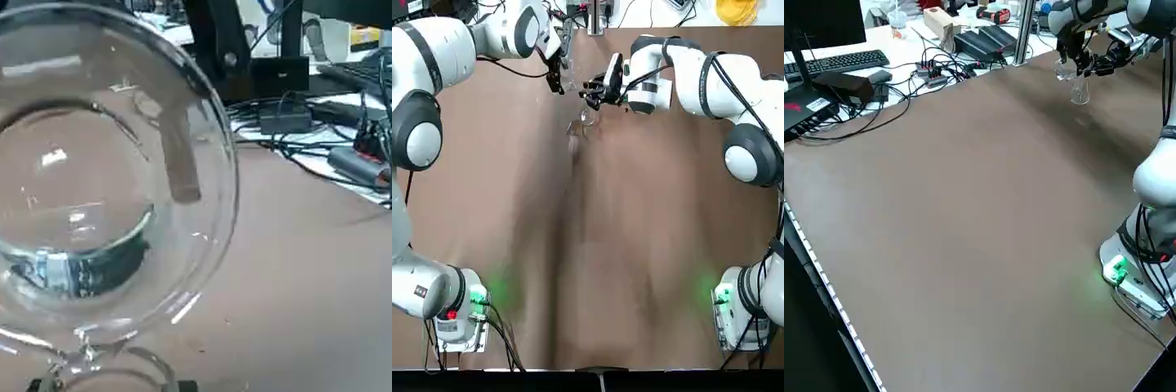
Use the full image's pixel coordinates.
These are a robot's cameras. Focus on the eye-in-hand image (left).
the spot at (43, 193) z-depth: 0.178m
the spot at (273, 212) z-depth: 0.620m
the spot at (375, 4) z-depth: 0.963m
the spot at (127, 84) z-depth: 0.180m
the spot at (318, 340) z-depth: 0.409m
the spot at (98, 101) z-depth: 0.181m
